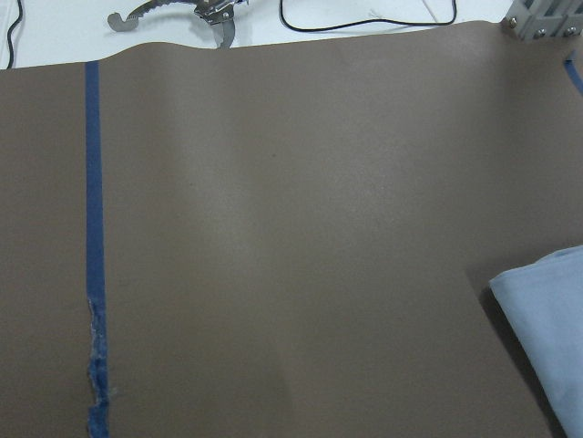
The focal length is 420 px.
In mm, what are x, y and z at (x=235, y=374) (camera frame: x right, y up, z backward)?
(-30, -82, -226)

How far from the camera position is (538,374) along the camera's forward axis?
0.232 m

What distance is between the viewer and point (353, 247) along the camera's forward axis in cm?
27.0

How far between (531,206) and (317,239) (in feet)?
0.512

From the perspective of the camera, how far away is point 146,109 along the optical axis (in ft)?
1.027

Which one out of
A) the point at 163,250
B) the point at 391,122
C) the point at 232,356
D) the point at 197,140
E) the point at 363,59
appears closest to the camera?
the point at 232,356

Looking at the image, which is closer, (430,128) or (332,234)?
(332,234)

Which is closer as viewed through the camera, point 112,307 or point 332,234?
point 112,307

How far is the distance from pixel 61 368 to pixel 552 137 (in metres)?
0.373

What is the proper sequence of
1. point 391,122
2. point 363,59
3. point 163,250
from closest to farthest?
point 163,250, point 391,122, point 363,59

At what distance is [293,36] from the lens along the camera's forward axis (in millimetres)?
538

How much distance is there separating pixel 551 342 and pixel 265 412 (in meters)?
0.167

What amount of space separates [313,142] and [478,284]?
0.147 m

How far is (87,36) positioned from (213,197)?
0.360 m

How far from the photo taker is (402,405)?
22.5cm

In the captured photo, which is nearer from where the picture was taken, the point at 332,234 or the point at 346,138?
the point at 332,234

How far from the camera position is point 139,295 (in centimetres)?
24.3

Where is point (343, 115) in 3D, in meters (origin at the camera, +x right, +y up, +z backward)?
(0.040, 0.082, -0.327)

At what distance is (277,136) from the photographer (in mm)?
311

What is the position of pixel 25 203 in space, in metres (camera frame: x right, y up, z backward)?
(-0.168, 0.011, -0.266)

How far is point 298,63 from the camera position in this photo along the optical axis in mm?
352

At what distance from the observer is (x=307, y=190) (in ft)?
0.949

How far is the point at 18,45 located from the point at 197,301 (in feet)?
1.443
